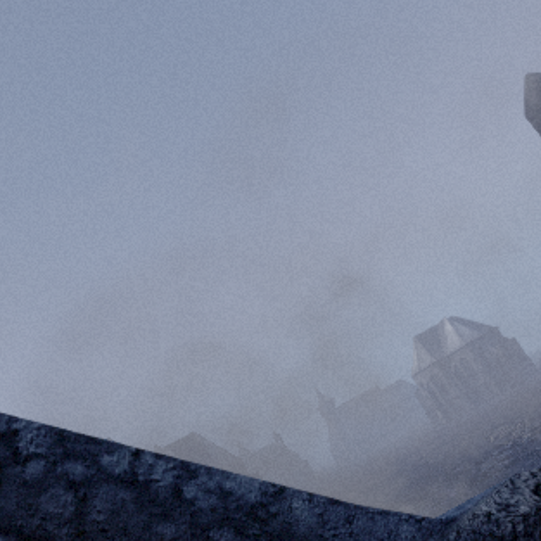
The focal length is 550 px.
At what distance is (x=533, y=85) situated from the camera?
25.0 m

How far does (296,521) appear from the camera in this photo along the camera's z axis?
4.69 ft

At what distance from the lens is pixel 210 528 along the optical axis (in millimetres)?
1383

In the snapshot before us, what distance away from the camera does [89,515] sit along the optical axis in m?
1.37

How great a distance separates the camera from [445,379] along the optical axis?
73620 millimetres

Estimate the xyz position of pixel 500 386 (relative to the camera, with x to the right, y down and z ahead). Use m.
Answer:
(28.81, 15.33, 70.65)

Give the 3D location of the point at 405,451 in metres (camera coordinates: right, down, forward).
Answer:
(15.05, 20.91, 60.99)

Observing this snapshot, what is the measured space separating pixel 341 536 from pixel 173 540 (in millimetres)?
452

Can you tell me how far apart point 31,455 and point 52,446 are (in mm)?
61

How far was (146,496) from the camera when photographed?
1.43 m

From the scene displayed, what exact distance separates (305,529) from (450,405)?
77.3 m

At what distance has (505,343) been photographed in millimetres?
76118

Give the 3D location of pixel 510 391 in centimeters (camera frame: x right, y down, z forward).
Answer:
(2834, 1504, 6647)

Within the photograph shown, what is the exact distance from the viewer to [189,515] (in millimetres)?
1402

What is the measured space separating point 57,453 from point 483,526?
1.19 m

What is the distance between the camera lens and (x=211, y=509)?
56.1 inches

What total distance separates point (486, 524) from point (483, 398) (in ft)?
250
